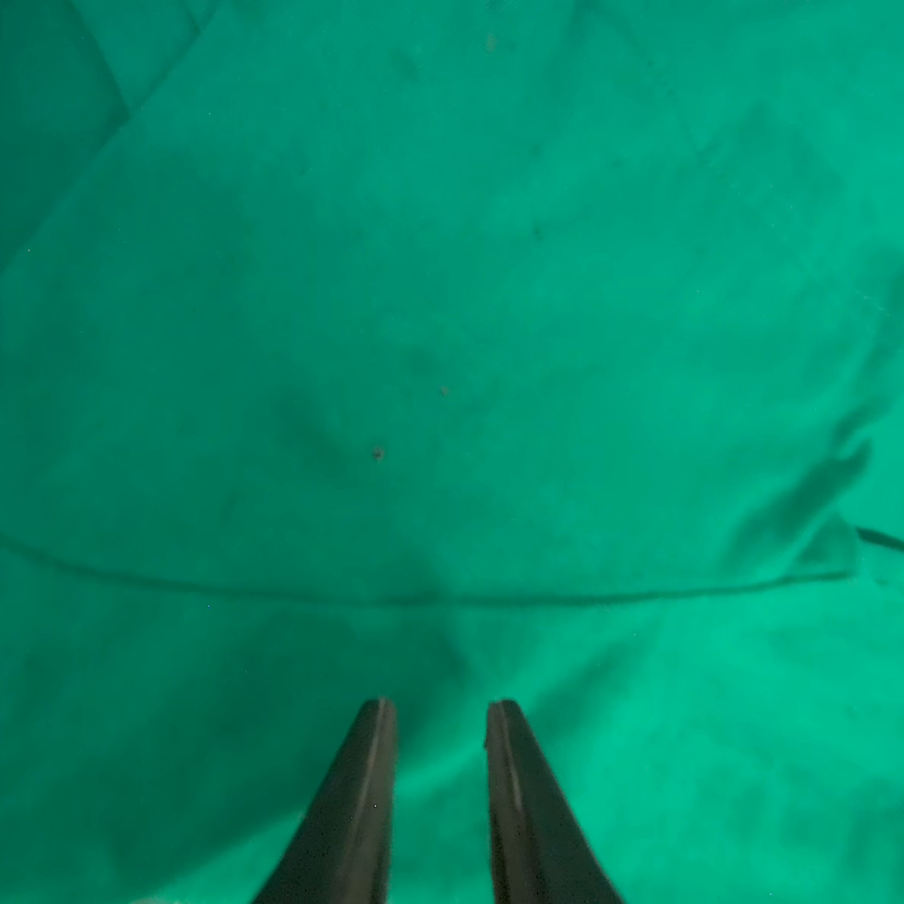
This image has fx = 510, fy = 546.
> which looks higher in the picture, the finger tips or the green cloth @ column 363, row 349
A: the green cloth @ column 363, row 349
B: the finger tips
A: the green cloth @ column 363, row 349
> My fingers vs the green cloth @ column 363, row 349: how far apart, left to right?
1.8 cm to the left
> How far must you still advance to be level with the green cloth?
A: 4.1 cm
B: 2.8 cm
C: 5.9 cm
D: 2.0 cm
A: 4.1 cm
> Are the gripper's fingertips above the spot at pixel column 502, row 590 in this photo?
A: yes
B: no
B: no
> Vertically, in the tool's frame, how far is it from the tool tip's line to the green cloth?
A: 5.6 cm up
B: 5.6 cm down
A: 5.6 cm up
